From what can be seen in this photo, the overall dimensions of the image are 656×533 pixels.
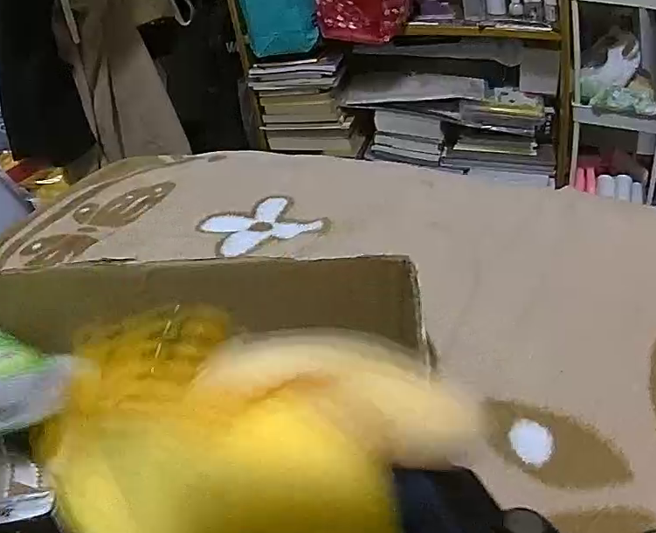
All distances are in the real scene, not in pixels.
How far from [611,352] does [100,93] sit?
1.11 metres

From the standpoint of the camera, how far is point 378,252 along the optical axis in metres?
0.40

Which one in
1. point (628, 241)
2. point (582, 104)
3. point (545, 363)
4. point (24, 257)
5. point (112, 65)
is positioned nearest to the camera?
point (545, 363)

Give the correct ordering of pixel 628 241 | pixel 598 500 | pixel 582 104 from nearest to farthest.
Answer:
1. pixel 598 500
2. pixel 628 241
3. pixel 582 104

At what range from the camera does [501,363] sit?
11.97 inches

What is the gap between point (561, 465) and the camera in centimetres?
24.5

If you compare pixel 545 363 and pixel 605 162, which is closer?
pixel 545 363

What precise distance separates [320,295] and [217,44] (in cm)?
112.0

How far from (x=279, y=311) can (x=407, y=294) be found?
5.4 centimetres

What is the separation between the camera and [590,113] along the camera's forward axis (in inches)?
36.14

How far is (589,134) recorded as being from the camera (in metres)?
1.00

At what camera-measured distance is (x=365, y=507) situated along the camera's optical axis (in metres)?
0.10

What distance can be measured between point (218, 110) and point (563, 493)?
1192mm

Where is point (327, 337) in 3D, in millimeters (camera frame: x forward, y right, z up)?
(225, 0, -29)

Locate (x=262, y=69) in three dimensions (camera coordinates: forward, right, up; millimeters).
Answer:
(1087, -124, 416)

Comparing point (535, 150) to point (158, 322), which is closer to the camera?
point (158, 322)

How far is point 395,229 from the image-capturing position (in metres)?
0.43

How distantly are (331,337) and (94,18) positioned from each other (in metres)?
1.04

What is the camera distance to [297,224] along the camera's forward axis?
1.459ft

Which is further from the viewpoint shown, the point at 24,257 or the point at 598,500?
the point at 24,257

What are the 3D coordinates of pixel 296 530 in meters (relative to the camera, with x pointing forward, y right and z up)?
(0.094, -0.004, -0.050)

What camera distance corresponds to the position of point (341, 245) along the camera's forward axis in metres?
0.41

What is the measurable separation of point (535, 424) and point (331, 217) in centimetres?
24.6
